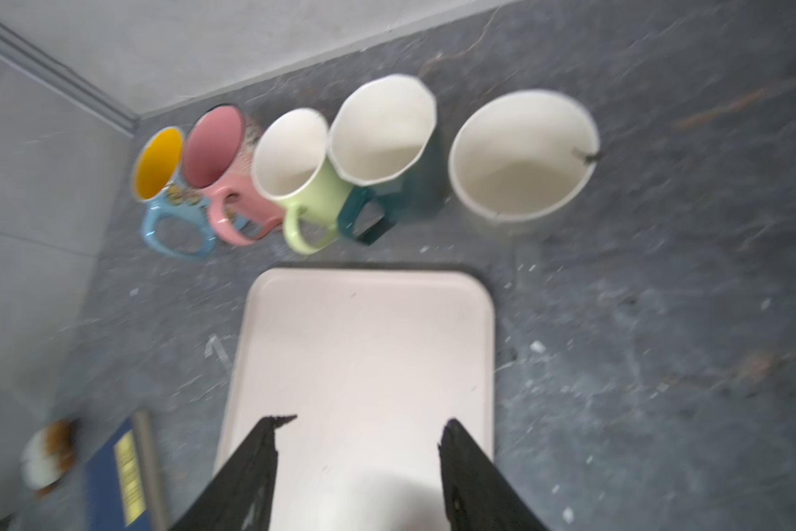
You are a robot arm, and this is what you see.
(1) If someone who confuses left with right were asked to point at the object on the left here, which would they point at, the handle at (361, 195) or the mug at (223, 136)?
Solution: The handle.
(2) Would a small rightward step of the gripper, as seen by the wrist camera, shrink its side-to-side gap to the mug?
Solution: No.
